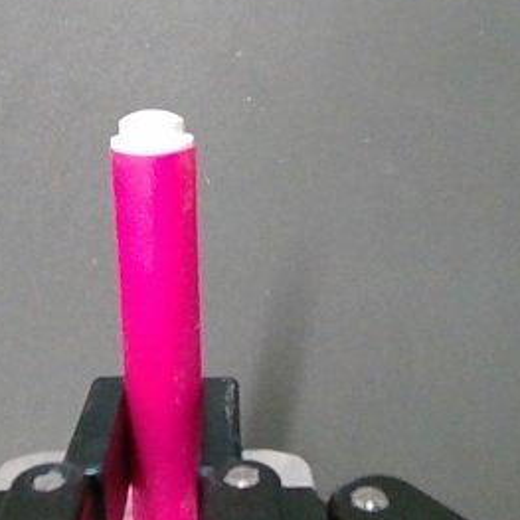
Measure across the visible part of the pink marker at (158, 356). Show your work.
Actual size ≈ 1.5 cm
Opposite edges: (123, 358), (200, 355)
Apparent size = √((200 - 123)² + (358 - 355)²) = 77 px
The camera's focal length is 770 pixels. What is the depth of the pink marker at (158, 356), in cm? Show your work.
Depth = focal length · actual size / apparent size = 770 · 1.5 / 77 = 15.0 cm
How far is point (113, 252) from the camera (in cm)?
30.6
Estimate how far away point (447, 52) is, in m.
0.393
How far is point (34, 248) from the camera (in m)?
0.303
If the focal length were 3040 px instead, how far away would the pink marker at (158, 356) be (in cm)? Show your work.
Depth = focal length · actual size / apparent size = 3040 · 1.5 / 77 = 59.2 cm
